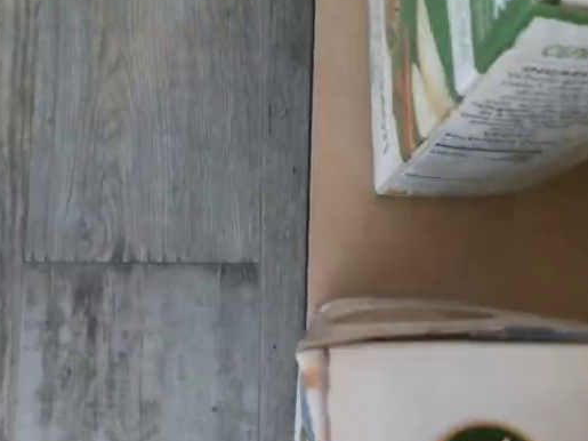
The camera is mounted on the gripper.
- Of the green box located at (x=485, y=59) and point (x=332, y=94), which one is farther from the camera? Answer in a sentence.
- That's point (x=332, y=94).
- What distance separates point (x=426, y=224) from the camera? Answer in a sentence.
- The camera is 31.0 centimetres from point (x=426, y=224).
- What's the camera's distance to point (x=81, y=69)? Tell me briefly.
- Roughly 40.6 centimetres.
- Which object lies further away from the lens, point (x=115, y=351) or point (x=507, y=259)? Answer in a sentence.
- It's point (x=115, y=351).
